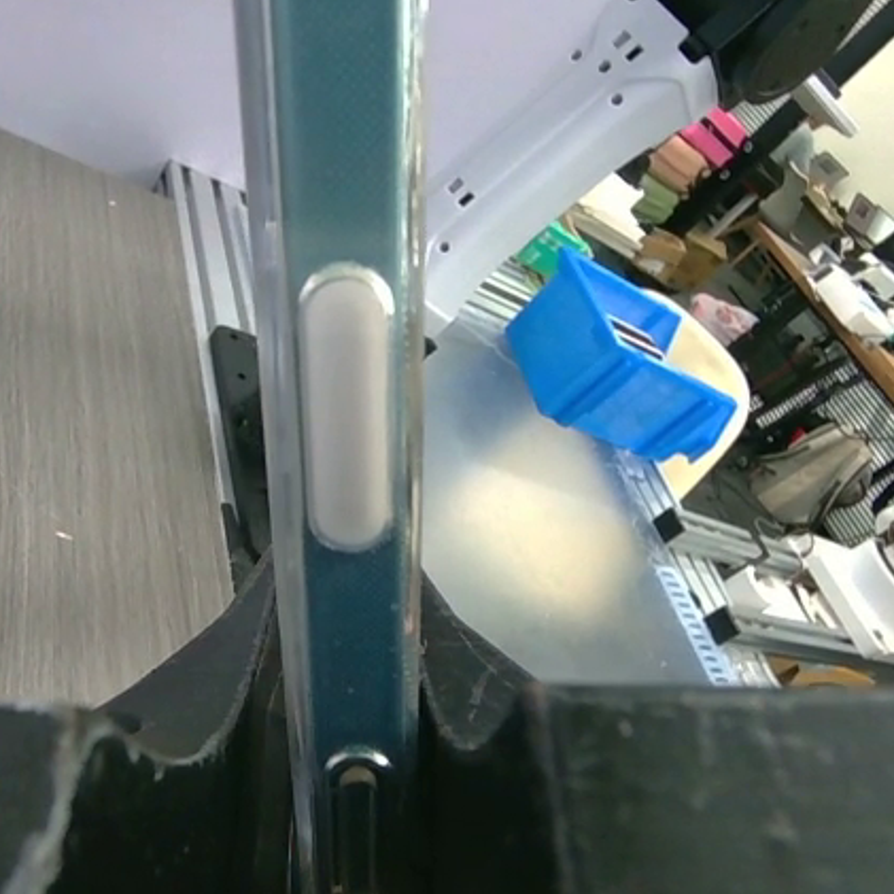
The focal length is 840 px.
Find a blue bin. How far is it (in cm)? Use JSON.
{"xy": [602, 387], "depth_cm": 80.9}
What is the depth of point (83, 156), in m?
0.683
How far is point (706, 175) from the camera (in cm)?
436.5
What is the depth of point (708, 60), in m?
0.380
